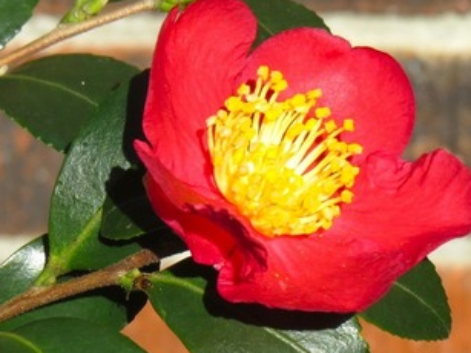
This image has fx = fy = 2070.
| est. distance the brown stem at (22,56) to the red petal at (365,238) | 3.3 inches |
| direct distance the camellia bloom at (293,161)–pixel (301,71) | 0.9 inches |
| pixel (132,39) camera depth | 25.6 inches |
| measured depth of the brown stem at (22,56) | 16.6 inches |
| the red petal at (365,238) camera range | 15.3 inches |
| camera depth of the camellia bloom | 16.3 inches |
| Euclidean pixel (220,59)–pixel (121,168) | 1.1 inches |
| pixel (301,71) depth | 15.7 inches |
